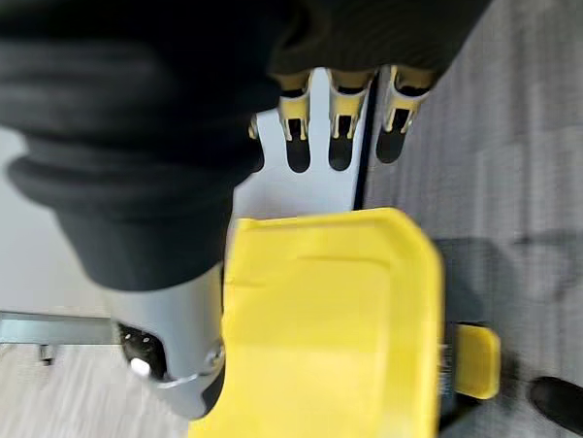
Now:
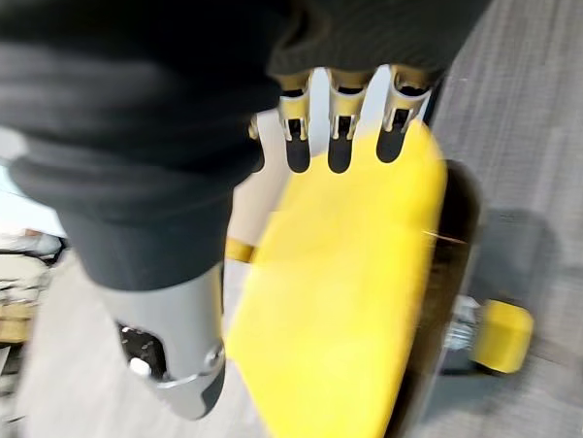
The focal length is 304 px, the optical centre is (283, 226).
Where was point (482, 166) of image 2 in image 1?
[422, 194]
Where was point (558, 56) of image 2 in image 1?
[470, 86]
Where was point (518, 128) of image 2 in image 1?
[447, 155]
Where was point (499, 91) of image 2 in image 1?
[423, 122]
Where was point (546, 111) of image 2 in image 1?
[469, 137]
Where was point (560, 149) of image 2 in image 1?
[488, 171]
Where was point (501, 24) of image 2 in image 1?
hidden
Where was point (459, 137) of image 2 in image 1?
[396, 168]
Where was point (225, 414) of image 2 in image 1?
out of view
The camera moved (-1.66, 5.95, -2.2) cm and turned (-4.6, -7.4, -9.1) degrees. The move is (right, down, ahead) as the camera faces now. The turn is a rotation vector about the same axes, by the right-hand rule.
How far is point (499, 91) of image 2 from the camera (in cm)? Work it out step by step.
Match in image 1: (423, 122)
Lens distortion: small
Corrected for the turn = (423, 122) rotated by (4.6, 7.4, 9.1) degrees = (498, 114)
Disparity in y = 114 − 91 = 23 px
Pixels from centre = 114 − 226 = -112 px
Depth = (focal length × move down − pixels from centre × move ahead) ÷ disparity = (304 × 5.95 − (-112) × (-2.2)) ÷ 23 = (1808.8 − 246.4) ÷ 23 = 1562.4 ÷ 23 = 67.9 cm
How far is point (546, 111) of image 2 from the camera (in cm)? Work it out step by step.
Match in image 1: (469, 137)
Lens distortion: small
Corrected for the turn = (469, 137) rotated by (4.6, 7.4, 9.1) degrees = (549, 138)
Disparity in y = 138 − 111 = 27 px
Pixels from centre = 138 − 226 = -88 px
Depth = (focal length × move down − pixels from centre × move ahead) ÷ disparity = (304 × 5.95 − (-88) × (-2.2)) ÷ 27 = (1808.8 − 193.6) ÷ 27 = 1615.2 ÷ 27 = 59.8 cm
